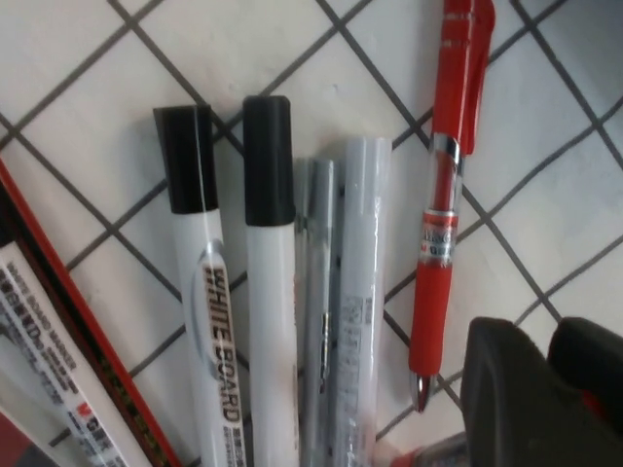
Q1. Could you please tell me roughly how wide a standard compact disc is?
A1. A standard compact disc is about 12 centimetres in diameter.

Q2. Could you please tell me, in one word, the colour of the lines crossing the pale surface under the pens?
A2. Black

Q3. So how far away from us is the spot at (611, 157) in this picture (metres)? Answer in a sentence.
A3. The depth is 0.201 m.

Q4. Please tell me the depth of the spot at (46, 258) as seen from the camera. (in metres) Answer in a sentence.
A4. I'd estimate 0.182 m.

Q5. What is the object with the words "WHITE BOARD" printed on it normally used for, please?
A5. Writing on whiteboards

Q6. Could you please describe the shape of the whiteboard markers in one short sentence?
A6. The whiteboard markers are long, straight cylinders.

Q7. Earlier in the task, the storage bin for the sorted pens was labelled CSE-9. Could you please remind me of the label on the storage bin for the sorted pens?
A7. The storage bin for the sorted pens was labelled CSE-9.

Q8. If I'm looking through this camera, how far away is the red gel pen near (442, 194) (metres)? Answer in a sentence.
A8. The red gel pen near (442, 194) sits about 0.188 m away.

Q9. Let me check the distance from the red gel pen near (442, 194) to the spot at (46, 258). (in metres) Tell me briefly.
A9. Approximately 0.125 m.

